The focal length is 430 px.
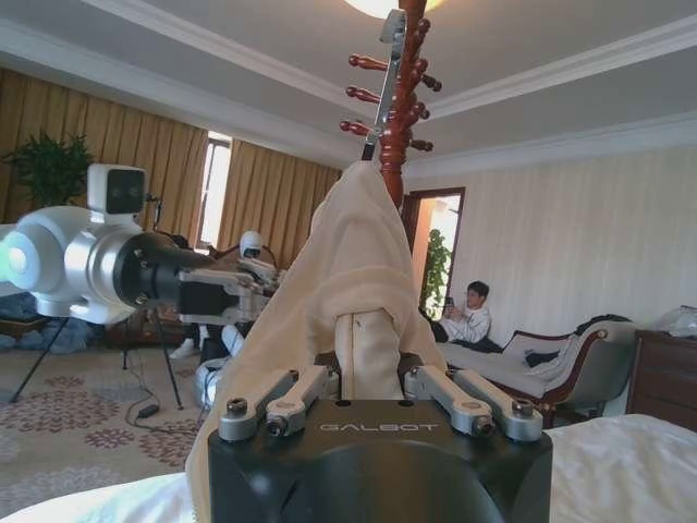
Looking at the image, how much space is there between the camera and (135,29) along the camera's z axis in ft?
10.356

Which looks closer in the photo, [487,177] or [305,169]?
[487,177]

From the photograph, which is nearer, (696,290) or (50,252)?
(50,252)

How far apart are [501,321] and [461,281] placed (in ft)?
2.298

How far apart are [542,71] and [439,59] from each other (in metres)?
0.752

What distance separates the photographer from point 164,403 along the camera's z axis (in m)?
2.508

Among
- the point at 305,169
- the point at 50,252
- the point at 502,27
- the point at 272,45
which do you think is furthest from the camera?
the point at 305,169

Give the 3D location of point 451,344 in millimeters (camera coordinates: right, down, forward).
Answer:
(1048, 784, 4133)

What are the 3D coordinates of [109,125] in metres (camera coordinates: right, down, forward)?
(-2.349, -1.389, 4.248)

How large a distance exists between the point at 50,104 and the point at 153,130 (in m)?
0.913

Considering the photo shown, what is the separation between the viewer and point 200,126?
468.4 cm

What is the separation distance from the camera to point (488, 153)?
474.7 centimetres

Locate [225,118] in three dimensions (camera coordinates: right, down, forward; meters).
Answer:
(-1.223, -1.521, 4.429)

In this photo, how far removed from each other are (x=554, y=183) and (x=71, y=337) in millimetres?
4377

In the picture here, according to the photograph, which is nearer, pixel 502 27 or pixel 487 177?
pixel 502 27

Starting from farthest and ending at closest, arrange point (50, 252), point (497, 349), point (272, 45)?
point (497, 349) → point (272, 45) → point (50, 252)

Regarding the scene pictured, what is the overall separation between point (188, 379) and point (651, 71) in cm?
367.0

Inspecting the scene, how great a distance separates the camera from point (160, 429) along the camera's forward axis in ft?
7.078

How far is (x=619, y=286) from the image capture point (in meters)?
3.403

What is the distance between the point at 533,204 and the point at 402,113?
11.632ft

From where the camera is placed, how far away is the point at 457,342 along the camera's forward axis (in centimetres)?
428.8

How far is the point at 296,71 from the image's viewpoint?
3773 mm

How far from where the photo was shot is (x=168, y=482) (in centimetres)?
65.4
